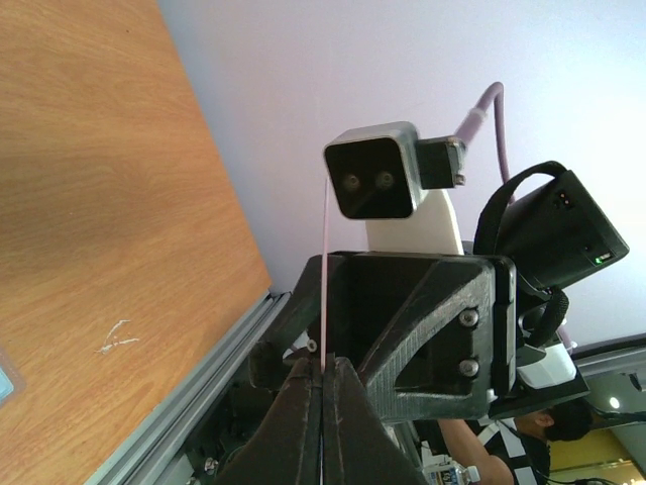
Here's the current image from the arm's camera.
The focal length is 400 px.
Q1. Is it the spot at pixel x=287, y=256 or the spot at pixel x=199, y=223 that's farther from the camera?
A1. The spot at pixel x=287, y=256

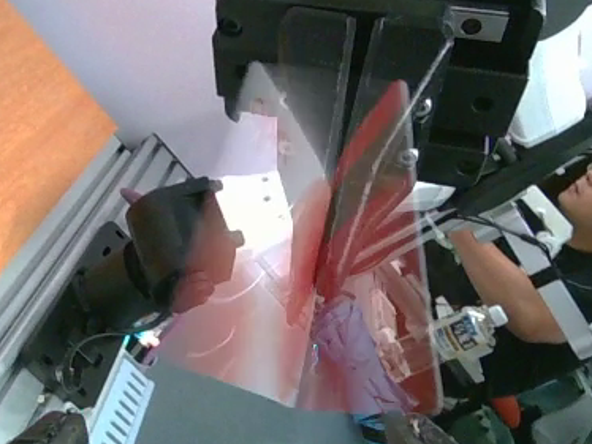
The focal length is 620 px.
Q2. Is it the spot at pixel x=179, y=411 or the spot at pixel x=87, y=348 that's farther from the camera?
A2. The spot at pixel x=179, y=411

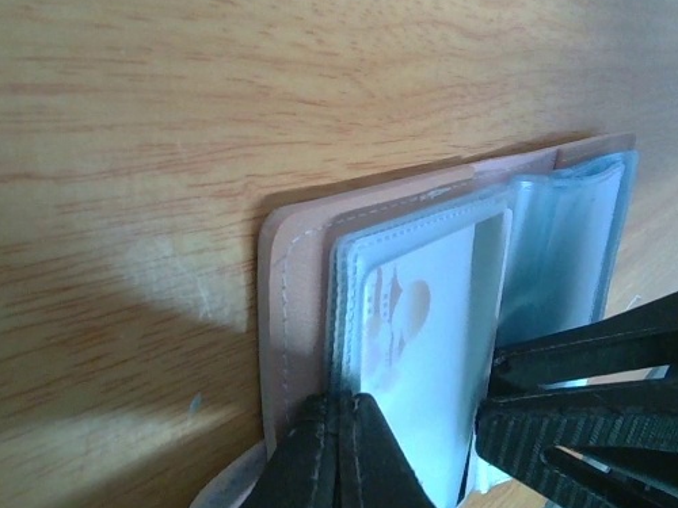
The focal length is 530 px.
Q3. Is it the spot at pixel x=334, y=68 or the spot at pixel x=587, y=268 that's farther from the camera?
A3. The spot at pixel x=587, y=268

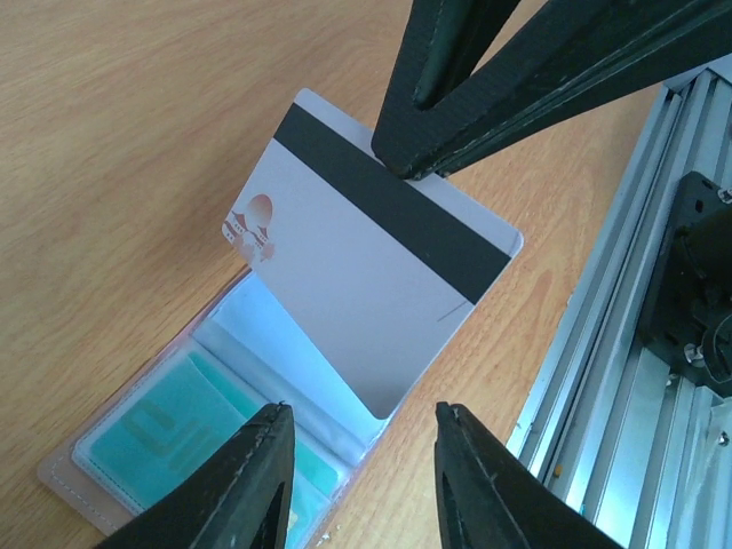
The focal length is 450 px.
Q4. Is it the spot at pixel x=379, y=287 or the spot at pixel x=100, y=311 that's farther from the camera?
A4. The spot at pixel x=100, y=311

